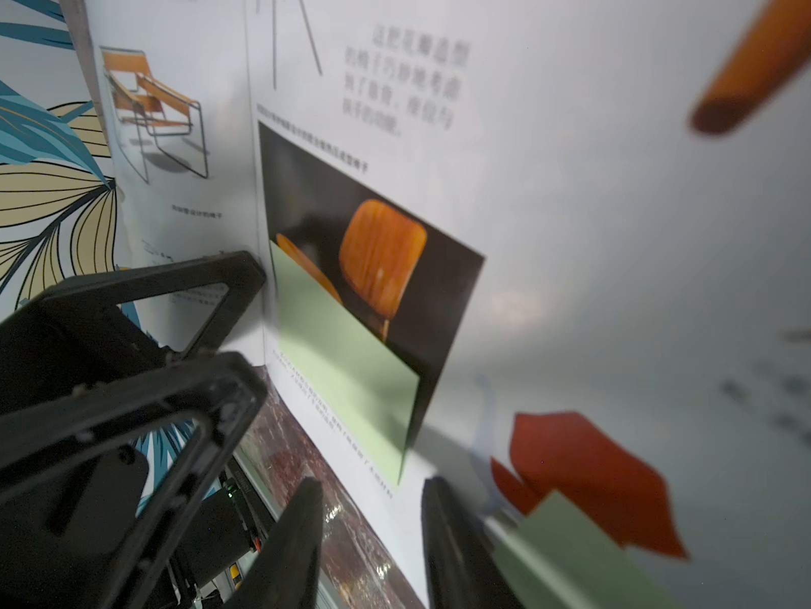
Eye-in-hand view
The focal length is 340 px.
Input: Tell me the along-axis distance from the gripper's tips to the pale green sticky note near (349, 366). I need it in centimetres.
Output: Approx. 2.7cm.
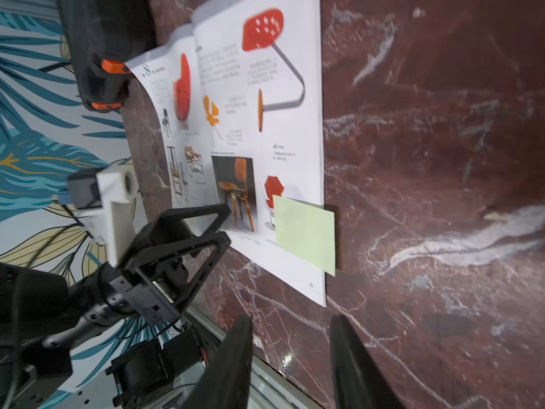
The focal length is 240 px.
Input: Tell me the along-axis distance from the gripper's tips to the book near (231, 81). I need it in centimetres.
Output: Approx. 20.8cm.
